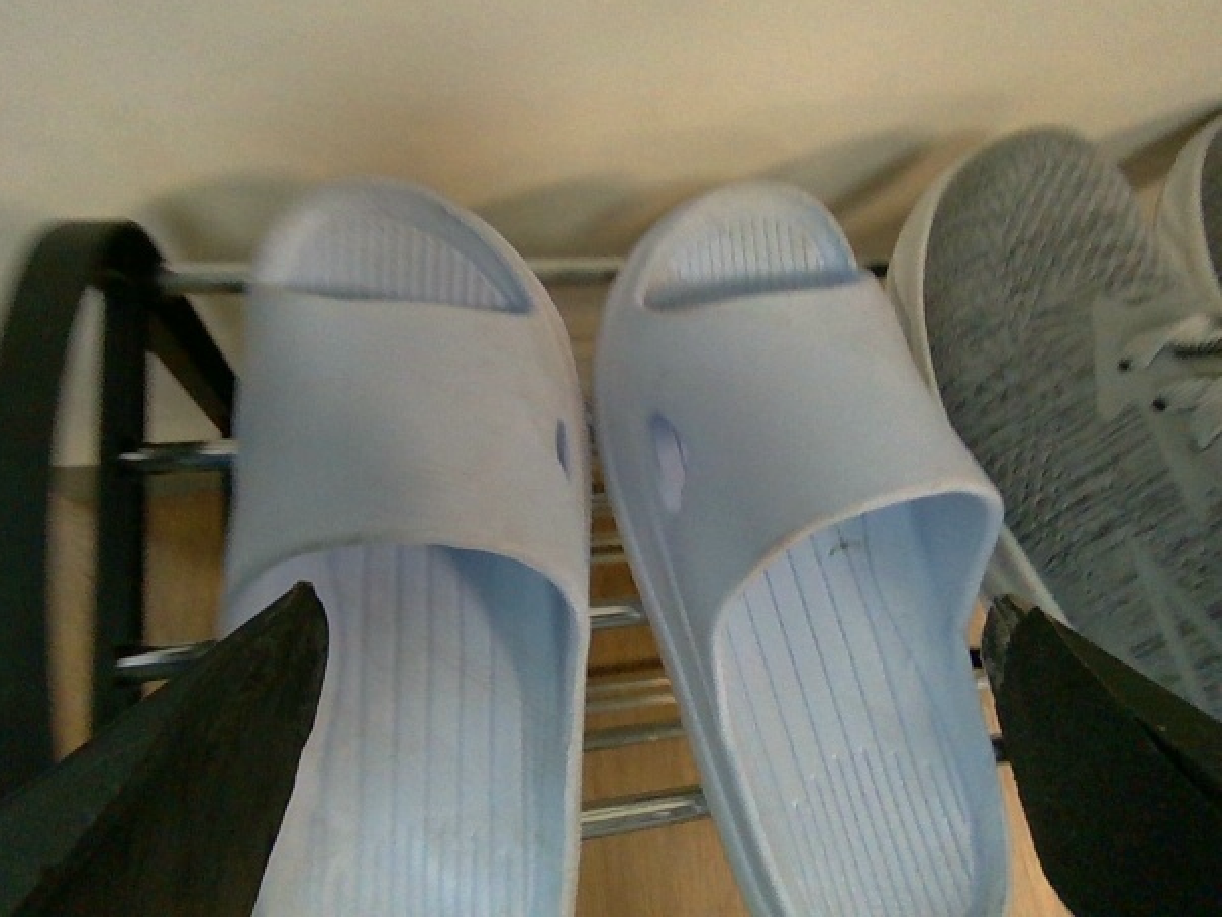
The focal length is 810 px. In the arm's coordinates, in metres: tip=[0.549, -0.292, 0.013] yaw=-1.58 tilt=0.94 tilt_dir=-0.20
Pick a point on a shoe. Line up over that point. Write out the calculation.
Shoe: at (1081, 390)
Spot straight below the gripper: (473, 701)
Offset right in the image: about 0.156 m
Offset up in the image: about 0.084 m
Image right, in the arm's axes = (cos(yaw), sin(yaw)) = (cos(-1.58), sin(-1.58)) = (-0.009, -1.000)
Image up, in the arm's axes = (-sin(yaw), cos(yaw)) = (1.000, -0.009)
Move = offset right * image right + offset up * image up = 0.156 * (-0.009, -1.000) + 0.084 * (1.000, -0.009) = (0.083, -0.157) m
New position = tip + move = (0.549, -0.292) + (0.083, -0.157) = (0.632, -0.449) m
Length of the move = sqrt(0.083^2 + (-0.157)^2) = 0.178 m
Lined up already (within 0.02 m)? 0.178 >= 0.02, so no
